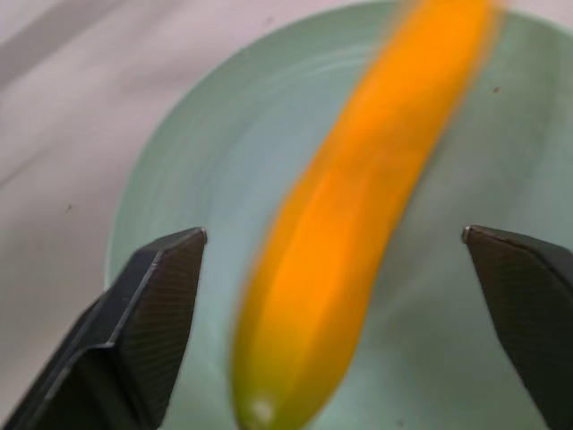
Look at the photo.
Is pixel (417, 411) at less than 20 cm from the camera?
Yes
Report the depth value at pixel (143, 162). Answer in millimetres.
It's 170 mm away.
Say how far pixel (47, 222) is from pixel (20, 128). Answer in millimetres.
Roughly 98 mm.
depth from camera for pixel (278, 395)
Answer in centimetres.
8.1 cm from the camera.
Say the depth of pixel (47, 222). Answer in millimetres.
I'd estimate 196 mm.
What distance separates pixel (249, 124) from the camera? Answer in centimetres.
About 17.5 cm.
